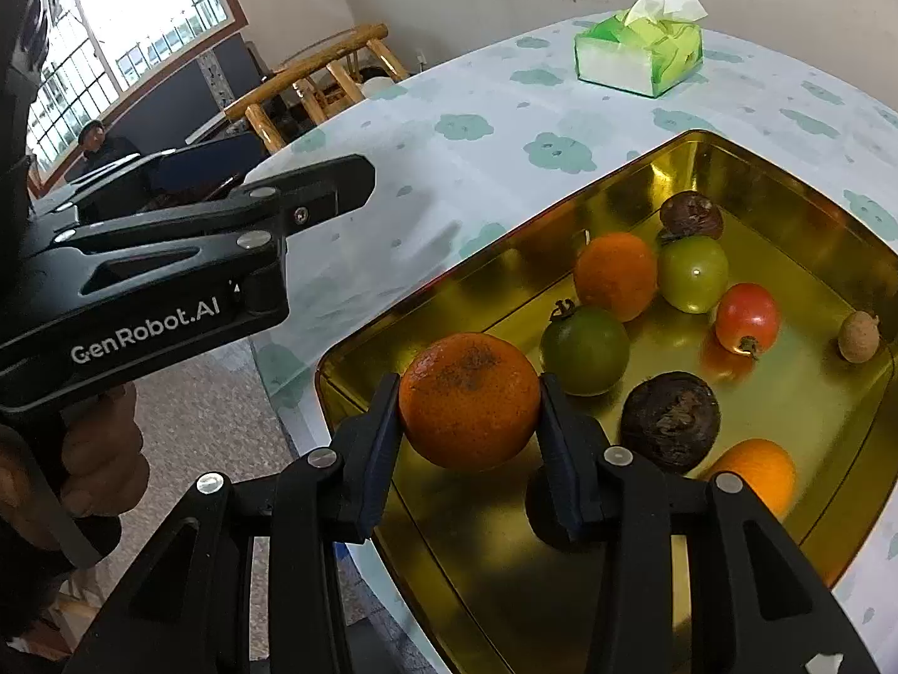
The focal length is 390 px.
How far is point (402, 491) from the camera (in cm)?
14.5
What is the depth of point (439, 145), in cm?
32.1
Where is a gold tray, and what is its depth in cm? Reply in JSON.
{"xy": [500, 602], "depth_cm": 10.7}
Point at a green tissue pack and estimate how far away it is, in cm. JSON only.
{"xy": [643, 49], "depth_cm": 27.6}
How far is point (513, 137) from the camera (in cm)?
30.1
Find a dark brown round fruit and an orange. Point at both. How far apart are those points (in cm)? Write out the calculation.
Dark brown round fruit: at (671, 418), depth ≈ 11.4 cm
Orange: at (469, 395), depth ≈ 9.6 cm
Gap across the image ≈ 7.1 cm
Depth gap = 11.4 − 9.6 = 1.8 cm
Straight-line distance = √(gap across the image² + depth gap²) = √(7.1² + 1.8²) = 7.3 cm
